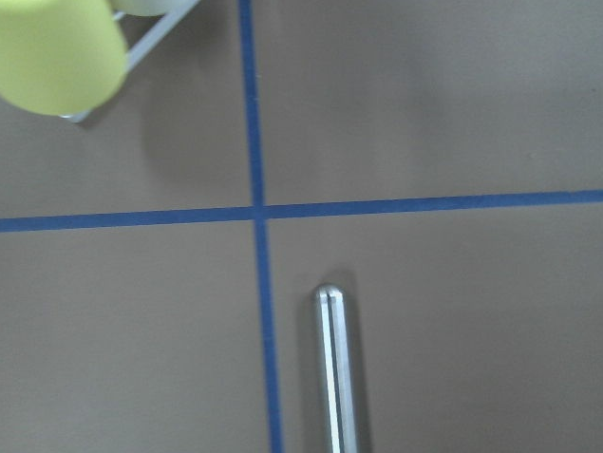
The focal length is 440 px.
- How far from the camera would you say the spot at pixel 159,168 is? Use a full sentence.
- The spot at pixel 159,168 has a depth from the camera of 36.8 cm.
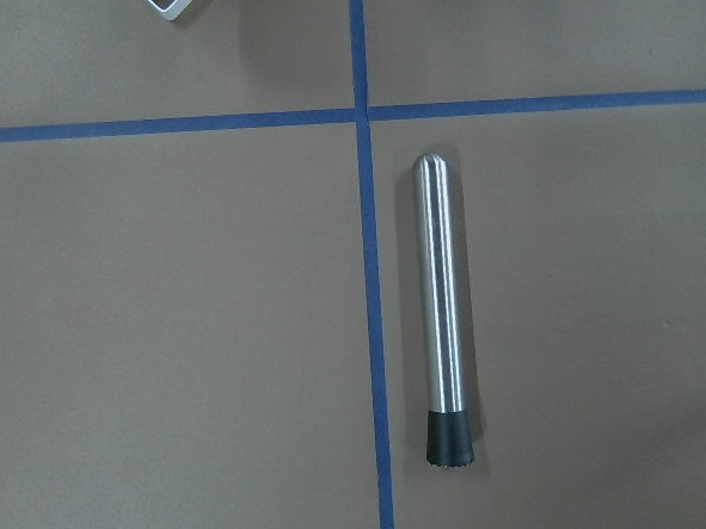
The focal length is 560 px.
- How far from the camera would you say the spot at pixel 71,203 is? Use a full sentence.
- The spot at pixel 71,203 has a depth from the camera of 38.3 cm.
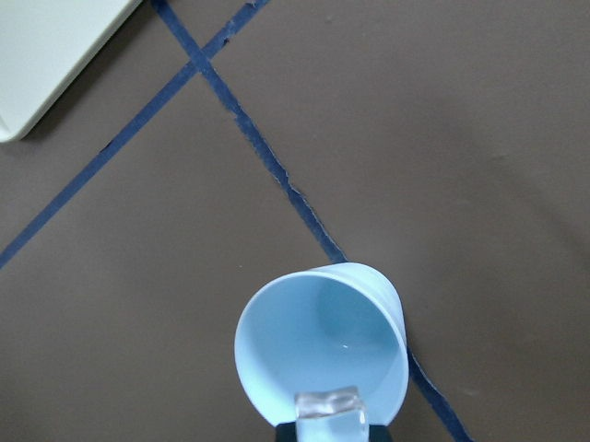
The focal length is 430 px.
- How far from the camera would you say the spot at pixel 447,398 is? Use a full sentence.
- The spot at pixel 447,398 has a depth from the camera of 24.4 cm.
